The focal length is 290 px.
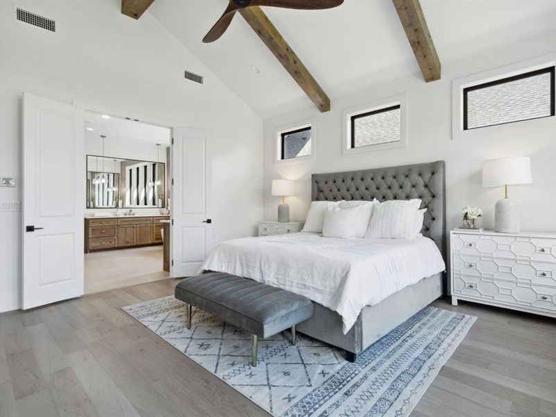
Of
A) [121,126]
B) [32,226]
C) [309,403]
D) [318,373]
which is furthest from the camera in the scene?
[121,126]

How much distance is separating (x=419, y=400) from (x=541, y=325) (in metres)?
1.98

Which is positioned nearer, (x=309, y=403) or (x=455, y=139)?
(x=309, y=403)

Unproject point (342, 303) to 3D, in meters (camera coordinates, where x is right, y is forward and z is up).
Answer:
(0.46, 2.04, -0.67)

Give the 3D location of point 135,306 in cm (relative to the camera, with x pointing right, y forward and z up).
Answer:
(-163, 346, -113)

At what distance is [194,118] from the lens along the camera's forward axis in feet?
16.8

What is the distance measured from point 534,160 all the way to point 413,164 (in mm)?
1290

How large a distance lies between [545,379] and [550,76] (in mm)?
3072

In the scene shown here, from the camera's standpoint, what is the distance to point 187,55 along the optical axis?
4.96m

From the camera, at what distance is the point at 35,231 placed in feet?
11.4

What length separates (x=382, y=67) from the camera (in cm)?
413

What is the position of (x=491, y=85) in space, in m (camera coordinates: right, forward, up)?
(2.60, 3.45, 1.49)

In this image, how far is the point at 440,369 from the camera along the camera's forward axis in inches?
80.0

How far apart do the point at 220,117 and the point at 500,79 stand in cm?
425

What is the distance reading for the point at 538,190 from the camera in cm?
305

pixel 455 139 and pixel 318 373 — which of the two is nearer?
pixel 318 373

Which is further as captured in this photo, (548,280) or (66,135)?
(66,135)

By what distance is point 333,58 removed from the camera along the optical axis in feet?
14.0

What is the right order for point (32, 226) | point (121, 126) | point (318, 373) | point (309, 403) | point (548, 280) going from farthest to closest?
1. point (121, 126)
2. point (32, 226)
3. point (548, 280)
4. point (318, 373)
5. point (309, 403)

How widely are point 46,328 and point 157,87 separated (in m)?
3.52

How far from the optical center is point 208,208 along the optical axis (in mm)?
5044

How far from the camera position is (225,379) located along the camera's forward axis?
199 cm

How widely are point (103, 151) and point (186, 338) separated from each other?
7.33 m
